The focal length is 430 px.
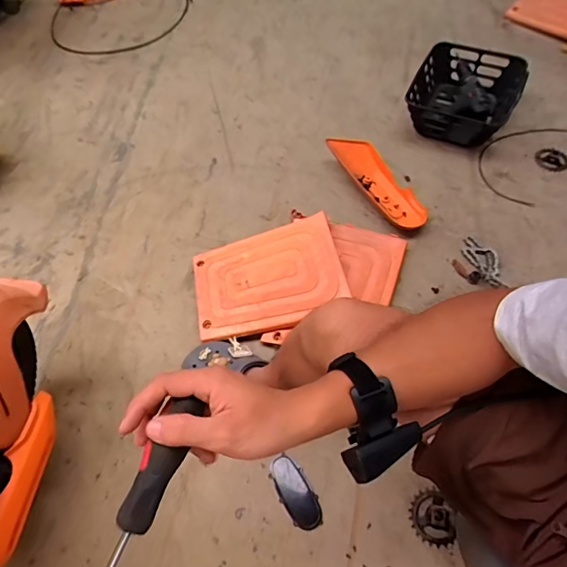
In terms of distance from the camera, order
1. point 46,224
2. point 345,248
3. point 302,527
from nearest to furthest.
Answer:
point 302,527
point 345,248
point 46,224

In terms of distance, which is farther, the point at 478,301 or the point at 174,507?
the point at 174,507

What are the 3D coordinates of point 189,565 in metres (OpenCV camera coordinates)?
(-0.157, 0.472, 0.724)

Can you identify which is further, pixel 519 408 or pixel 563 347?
pixel 519 408

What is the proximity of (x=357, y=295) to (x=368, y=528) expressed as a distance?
17.35 inches

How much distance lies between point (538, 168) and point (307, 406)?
3.759ft

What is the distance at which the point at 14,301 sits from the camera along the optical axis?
0.657 m

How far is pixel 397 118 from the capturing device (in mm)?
1300

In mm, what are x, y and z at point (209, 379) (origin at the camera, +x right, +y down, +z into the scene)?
(-56, 73, 331)

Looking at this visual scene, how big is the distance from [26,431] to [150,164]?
82.1 cm

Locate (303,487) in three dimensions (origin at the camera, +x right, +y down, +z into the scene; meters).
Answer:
(0.035, 0.365, 0.774)

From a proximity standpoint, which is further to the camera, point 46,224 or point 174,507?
point 46,224

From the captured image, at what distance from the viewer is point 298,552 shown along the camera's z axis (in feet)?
2.384

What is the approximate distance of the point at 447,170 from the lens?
1.180 m

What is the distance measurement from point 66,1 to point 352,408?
81.25 inches

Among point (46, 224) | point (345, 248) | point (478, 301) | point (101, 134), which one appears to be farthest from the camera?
point (101, 134)

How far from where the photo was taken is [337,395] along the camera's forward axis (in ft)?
1.167

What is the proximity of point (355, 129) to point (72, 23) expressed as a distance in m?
1.195

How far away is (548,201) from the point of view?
1109 millimetres

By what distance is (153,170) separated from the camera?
1220 millimetres

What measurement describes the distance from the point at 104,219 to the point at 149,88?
0.564 metres

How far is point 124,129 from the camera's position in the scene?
4.324ft

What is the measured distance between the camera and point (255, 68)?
4.521 ft
